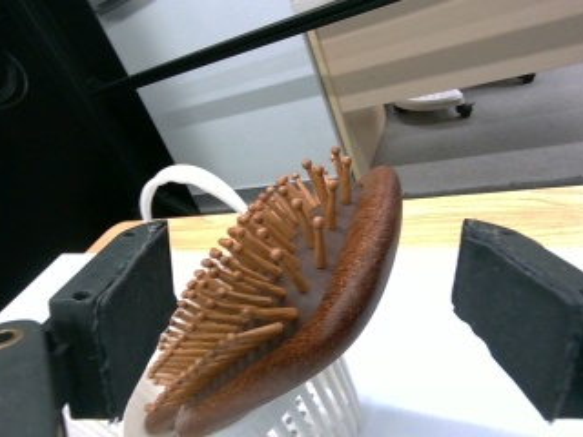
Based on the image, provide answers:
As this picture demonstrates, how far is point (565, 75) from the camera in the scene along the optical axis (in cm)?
168.1

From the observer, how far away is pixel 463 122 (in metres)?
1.681

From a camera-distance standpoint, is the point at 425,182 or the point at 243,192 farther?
the point at 243,192

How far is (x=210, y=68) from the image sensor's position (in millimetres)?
1440

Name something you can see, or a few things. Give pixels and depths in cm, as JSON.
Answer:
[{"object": "brush", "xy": [332, 292], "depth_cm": 9.2}]

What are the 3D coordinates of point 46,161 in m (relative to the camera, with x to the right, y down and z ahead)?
(-0.826, -0.194, 1.303)

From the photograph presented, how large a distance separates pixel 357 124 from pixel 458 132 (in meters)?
0.435

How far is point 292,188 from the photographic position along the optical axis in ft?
0.409

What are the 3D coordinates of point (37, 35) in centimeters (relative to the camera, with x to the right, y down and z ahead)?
(-77.9, -56.2, 118.1)

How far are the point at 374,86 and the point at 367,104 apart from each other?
7.1 cm

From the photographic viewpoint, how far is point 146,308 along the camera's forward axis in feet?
0.272

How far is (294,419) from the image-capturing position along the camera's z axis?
0.526 ft

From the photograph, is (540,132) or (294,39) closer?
(294,39)

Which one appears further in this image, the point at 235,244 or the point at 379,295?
the point at 235,244

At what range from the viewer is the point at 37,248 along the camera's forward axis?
1296 millimetres

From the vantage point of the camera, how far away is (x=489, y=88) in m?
1.834

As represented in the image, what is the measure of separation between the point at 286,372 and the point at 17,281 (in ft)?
4.780

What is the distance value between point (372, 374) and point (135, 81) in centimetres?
121.5
